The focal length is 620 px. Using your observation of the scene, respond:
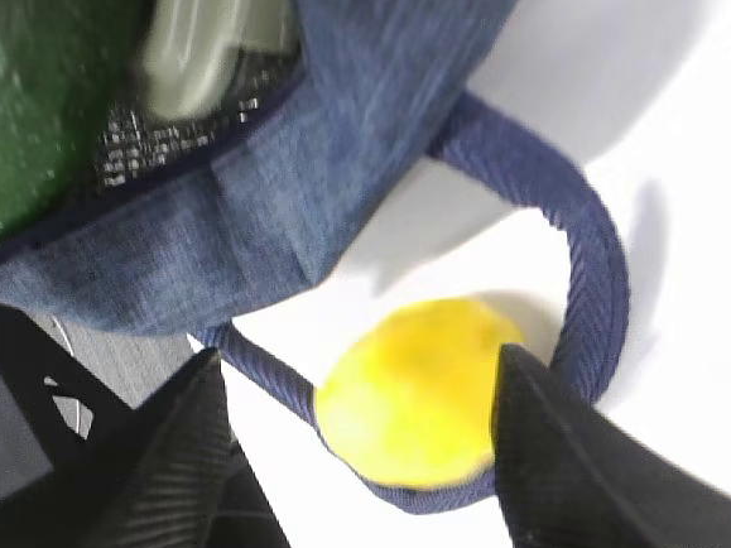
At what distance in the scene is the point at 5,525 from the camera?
66 millimetres

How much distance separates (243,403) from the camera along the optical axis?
256mm

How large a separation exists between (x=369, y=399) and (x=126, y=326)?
7.1 centimetres

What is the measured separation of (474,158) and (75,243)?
0.11 metres

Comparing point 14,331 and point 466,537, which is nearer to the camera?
point 466,537

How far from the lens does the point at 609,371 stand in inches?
5.78

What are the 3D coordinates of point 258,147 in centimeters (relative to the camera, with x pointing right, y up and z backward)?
(-2.9, 3.4, -16.7)

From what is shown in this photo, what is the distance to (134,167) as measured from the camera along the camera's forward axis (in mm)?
170

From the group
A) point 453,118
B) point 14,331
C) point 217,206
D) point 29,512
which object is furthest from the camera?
point 14,331

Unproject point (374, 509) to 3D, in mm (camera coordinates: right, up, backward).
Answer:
(3, -82, -218)

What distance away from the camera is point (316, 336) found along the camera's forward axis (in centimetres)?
22.5

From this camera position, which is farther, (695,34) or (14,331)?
(14,331)

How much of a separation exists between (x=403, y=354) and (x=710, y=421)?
7.4 centimetres

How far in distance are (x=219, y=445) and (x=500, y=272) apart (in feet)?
0.31

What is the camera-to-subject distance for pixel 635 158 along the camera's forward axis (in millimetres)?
150

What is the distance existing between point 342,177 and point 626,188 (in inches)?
2.74

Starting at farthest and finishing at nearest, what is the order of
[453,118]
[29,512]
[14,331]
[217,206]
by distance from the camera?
1. [14,331]
2. [217,206]
3. [453,118]
4. [29,512]

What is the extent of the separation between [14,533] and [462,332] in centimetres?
11.8

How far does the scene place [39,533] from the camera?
6.4 centimetres

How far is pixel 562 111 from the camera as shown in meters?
0.16

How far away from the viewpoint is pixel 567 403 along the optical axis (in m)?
0.10

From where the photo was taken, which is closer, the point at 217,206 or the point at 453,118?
the point at 453,118

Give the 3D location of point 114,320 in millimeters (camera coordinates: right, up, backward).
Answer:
(-70, -13, -173)
